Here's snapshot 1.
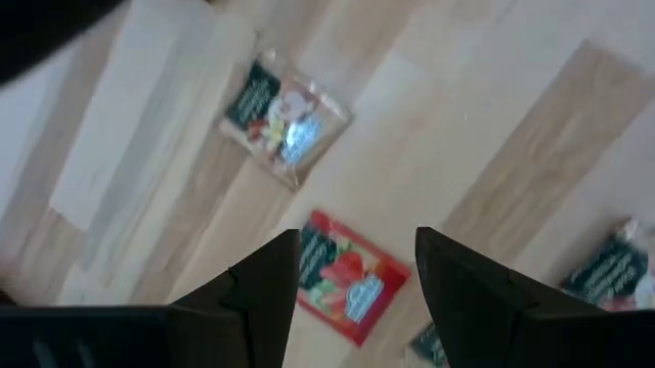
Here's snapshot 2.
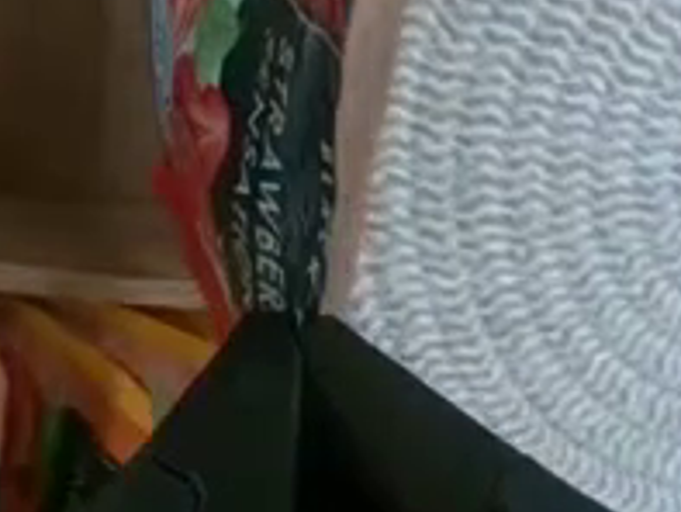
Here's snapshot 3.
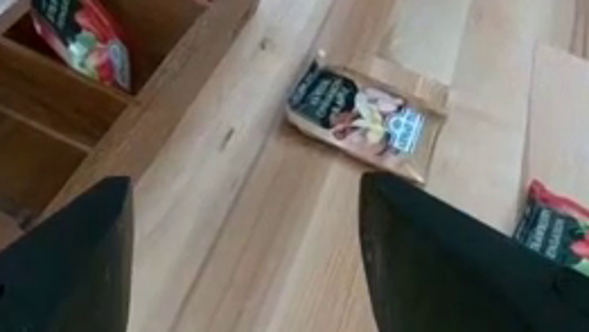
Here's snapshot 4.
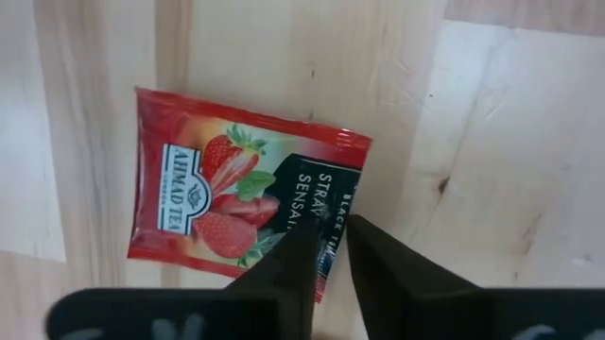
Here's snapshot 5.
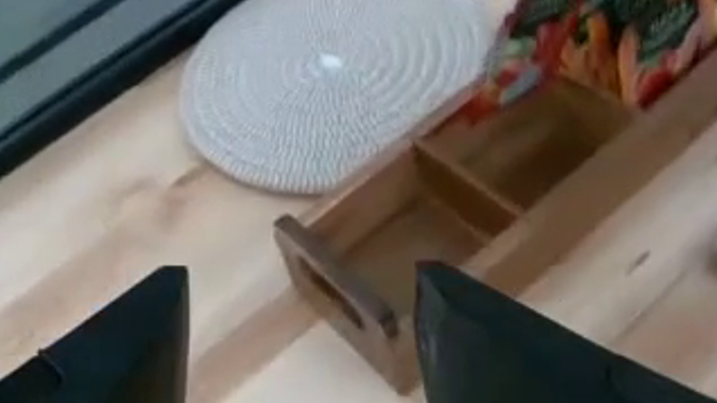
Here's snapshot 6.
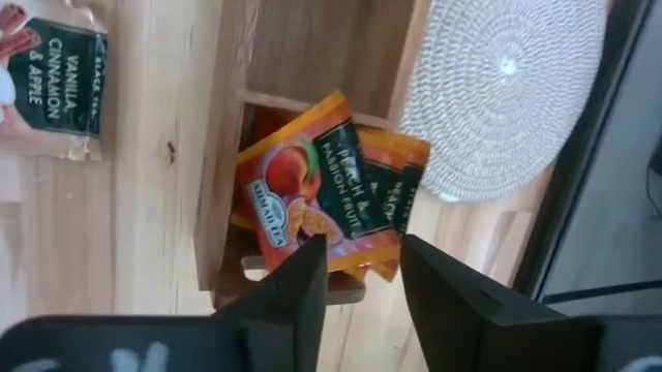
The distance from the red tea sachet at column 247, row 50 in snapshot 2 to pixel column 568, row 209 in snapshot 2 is 5.1 inches.
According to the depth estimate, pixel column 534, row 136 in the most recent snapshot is 10.2 inches from the camera.
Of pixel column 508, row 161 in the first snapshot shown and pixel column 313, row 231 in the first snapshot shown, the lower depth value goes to pixel column 508, row 161 in the first snapshot shown.
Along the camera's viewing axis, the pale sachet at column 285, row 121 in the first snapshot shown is 8.5 inches out.
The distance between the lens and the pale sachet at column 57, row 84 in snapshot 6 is 5.4 inches.
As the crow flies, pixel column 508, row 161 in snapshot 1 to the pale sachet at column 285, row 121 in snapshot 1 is 5.5 inches.
